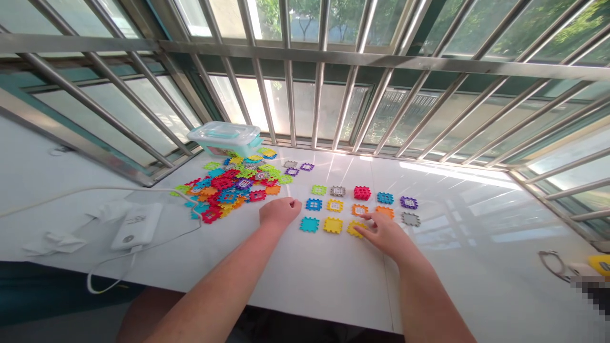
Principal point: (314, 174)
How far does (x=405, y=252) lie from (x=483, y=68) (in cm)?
61.1

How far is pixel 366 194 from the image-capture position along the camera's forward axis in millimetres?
499

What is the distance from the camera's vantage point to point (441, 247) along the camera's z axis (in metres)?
1.026

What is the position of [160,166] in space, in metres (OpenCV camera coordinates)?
(-0.608, -0.042, 0.583)

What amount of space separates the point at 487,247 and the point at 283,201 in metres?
1.148

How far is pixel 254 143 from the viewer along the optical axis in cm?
60.9

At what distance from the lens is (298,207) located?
1.453 feet

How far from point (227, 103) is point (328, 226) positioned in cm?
211.8

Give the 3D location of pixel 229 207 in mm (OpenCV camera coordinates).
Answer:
(-261, 137, 453)

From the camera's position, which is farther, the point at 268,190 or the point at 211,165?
the point at 211,165

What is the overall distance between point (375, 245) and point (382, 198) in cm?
21.8

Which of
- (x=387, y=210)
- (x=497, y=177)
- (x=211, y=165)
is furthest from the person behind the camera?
(x=497, y=177)

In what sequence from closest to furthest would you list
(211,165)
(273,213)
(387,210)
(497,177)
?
(273,213) → (387,210) → (211,165) → (497,177)

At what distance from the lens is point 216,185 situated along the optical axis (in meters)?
0.501

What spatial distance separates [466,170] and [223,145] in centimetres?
110.1

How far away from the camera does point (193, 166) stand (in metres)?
0.609

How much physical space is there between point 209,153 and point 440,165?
109.0 cm

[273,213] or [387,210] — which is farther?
[387,210]

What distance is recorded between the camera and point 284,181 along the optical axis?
0.554m

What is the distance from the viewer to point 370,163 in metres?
0.676

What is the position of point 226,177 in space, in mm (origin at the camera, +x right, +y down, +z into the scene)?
(-318, 15, 534)

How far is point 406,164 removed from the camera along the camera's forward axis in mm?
705
